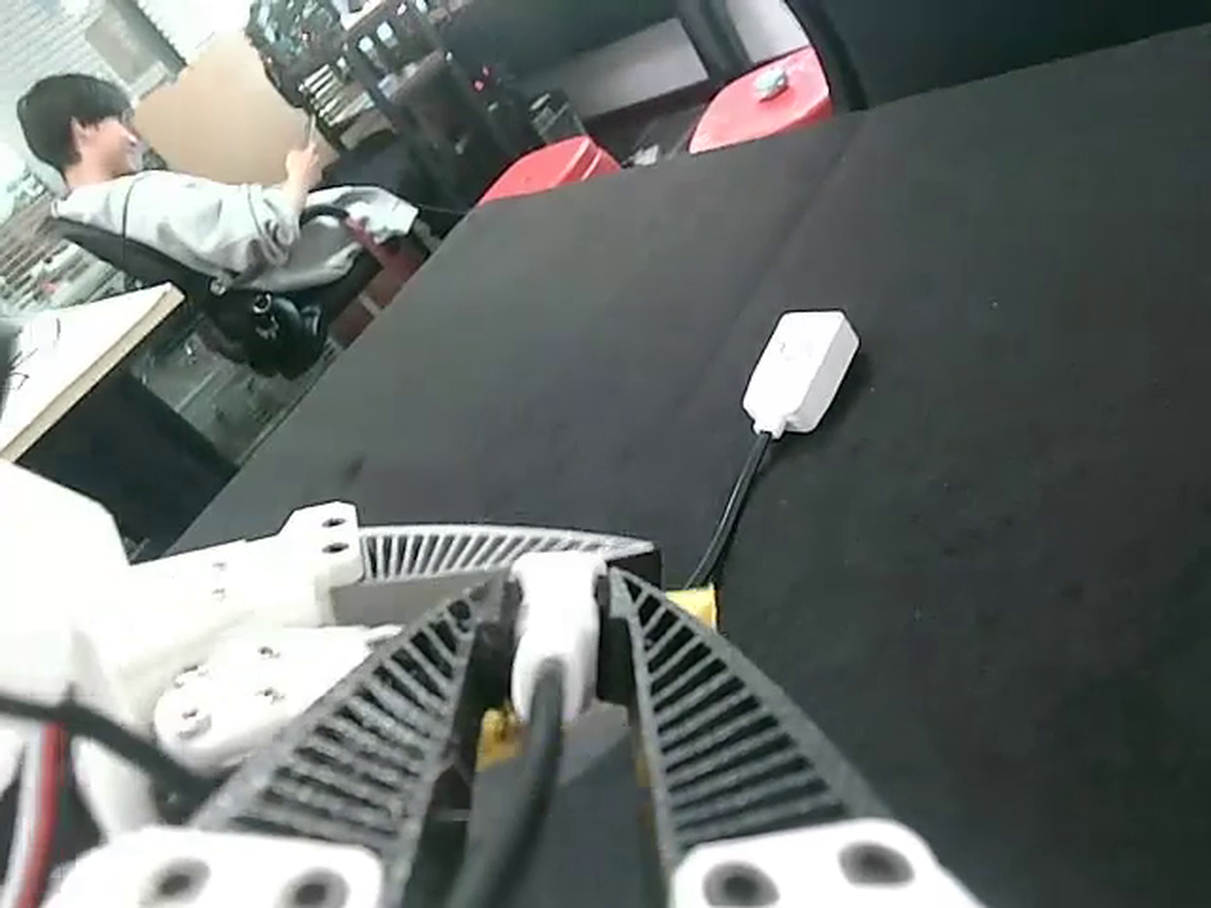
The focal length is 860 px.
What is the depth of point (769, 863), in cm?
7.5
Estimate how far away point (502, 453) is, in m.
0.468
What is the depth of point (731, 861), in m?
0.075
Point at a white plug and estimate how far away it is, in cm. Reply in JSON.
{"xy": [801, 369], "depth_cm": 33.6}
